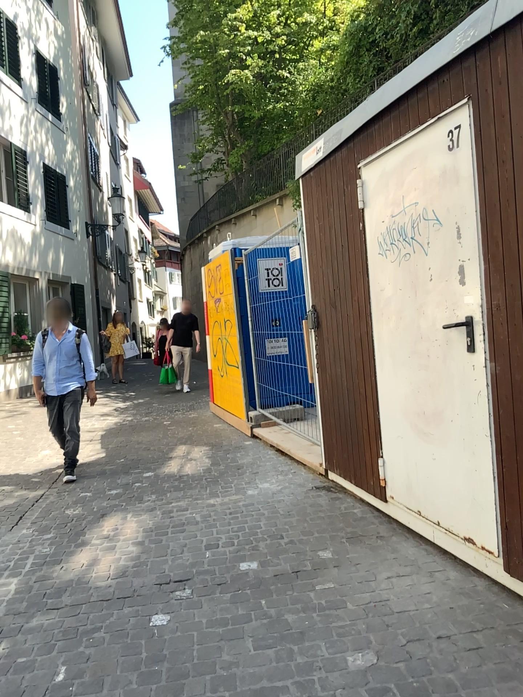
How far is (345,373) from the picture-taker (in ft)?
12.6

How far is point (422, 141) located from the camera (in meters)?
2.81

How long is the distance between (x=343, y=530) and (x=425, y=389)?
108 cm

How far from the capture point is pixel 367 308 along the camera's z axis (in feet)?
11.7

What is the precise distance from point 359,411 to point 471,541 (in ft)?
3.94

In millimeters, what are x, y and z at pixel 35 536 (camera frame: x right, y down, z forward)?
(-1513, 1265, 3891)

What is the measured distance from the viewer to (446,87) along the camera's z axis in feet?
8.46

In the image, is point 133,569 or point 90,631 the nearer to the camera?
point 90,631

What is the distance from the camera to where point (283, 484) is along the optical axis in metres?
4.53

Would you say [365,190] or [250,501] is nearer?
[365,190]

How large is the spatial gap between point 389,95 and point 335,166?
78 cm

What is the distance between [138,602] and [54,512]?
1808mm

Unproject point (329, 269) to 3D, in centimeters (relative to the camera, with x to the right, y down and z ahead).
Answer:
(45, -52, 392)

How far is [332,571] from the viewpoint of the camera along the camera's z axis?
297 cm

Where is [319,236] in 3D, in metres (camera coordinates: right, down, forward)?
(0.40, -0.77, 4.11)

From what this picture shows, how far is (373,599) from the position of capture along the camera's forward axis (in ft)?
8.71

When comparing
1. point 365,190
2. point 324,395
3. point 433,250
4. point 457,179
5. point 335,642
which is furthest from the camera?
point 324,395

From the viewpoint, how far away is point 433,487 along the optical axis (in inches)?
119

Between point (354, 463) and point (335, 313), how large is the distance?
1016 mm

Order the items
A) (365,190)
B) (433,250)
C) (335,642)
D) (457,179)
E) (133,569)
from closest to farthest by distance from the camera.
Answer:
1. (335,642)
2. (457,179)
3. (433,250)
4. (133,569)
5. (365,190)

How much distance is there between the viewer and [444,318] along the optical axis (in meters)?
2.77

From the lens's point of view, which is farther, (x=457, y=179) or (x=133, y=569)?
(x=133, y=569)

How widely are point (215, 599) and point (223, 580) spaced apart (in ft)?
0.64
